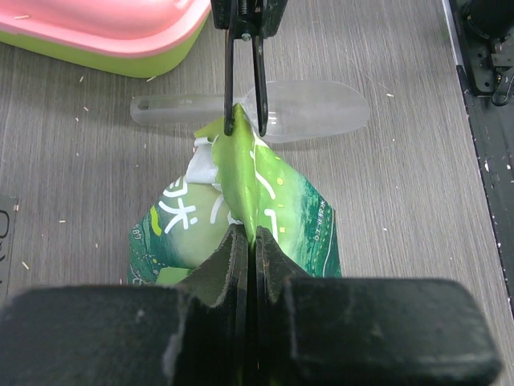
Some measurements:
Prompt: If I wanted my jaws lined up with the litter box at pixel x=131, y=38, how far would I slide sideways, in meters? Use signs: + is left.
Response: 0.095

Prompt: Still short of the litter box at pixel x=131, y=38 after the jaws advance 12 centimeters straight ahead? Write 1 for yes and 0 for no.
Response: 1

